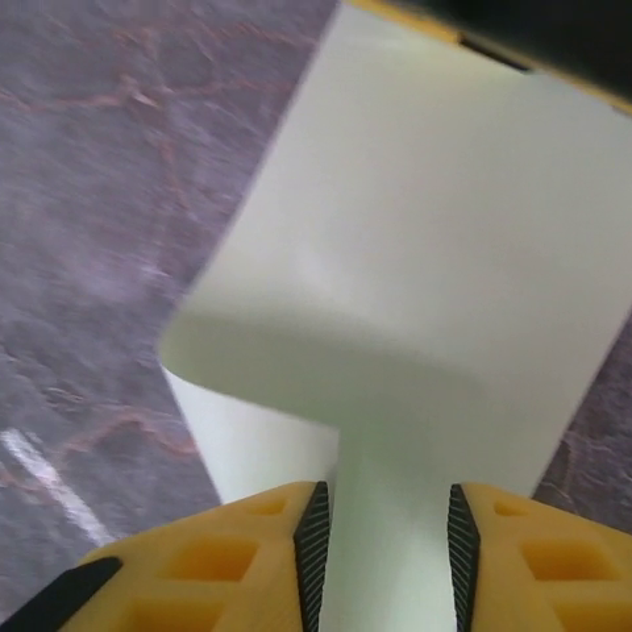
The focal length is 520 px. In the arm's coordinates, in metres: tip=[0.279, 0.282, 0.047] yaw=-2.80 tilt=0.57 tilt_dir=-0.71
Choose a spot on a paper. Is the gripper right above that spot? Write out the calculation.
Paper: at (425, 279)
Spot straight below the gripper: (428, 463)
Error right in the picture ≈ 0.000 m
Error up in the picture ≈ 0.045 m
Picture right, in the arm's axes = (cos(yaw), sin(yaw)) = (cos(-2.80), sin(-2.80)) = (-0.942, -0.335)
Picture up, in the arm's axes = (-sin(yaw), cos(yaw)) = (0.335, -0.942)
Move = error right × picture right + error up × picture up = 0.000 × (-0.942, -0.335) + 0.045 × (0.335, -0.942) = (0.015, -0.042) m
Goal = tip + move = (0.279, 0.282) + (0.015, -0.042) = (0.294, 0.240) m
Distance to move = √(0.015² + (-0.042)²) = 0.045 m
Lined up (within 0.02 m)? 0.045 ≥ 0.02, so no
